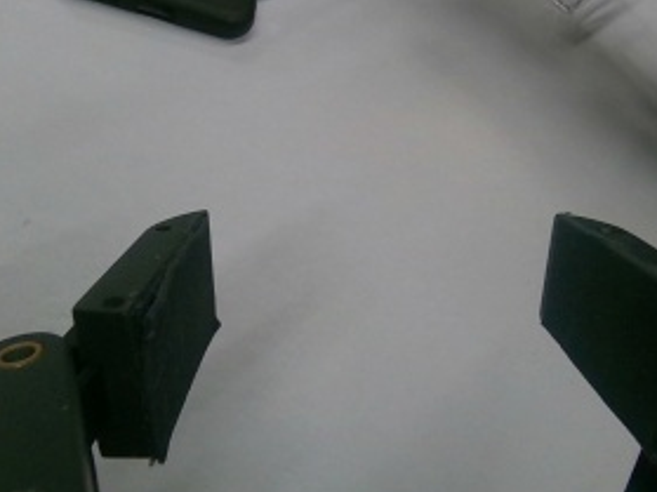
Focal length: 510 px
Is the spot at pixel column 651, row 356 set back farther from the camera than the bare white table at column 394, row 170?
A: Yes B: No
B

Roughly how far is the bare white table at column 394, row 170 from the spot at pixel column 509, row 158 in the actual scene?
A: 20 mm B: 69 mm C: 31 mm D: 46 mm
B

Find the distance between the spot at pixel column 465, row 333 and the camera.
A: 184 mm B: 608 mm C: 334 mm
A

